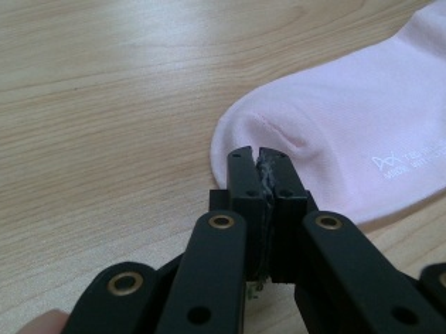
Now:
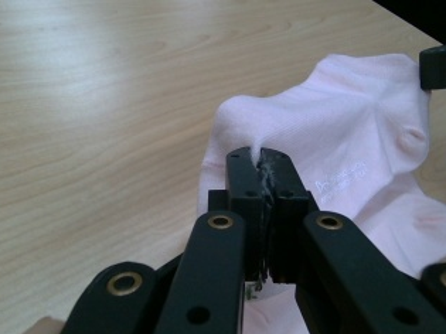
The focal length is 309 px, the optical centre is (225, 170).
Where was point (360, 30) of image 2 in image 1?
out of view
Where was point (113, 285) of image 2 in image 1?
on the gripper
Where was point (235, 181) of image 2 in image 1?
on the gripper
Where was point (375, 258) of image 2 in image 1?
on the gripper
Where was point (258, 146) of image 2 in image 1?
moved
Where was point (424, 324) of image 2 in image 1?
on the gripper
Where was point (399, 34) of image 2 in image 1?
out of view
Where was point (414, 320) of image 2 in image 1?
on the gripper
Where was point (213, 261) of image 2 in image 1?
on the gripper
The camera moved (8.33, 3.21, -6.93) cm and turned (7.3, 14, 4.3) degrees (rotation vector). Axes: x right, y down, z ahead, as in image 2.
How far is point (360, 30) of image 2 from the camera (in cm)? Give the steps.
Same point in image 1: out of view, so can't triangulate
Depth ≈ 39.6 cm
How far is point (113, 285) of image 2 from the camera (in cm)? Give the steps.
Same point in image 1: it moves with the camera, so can't triangulate
Depth ≈ 5.9 cm
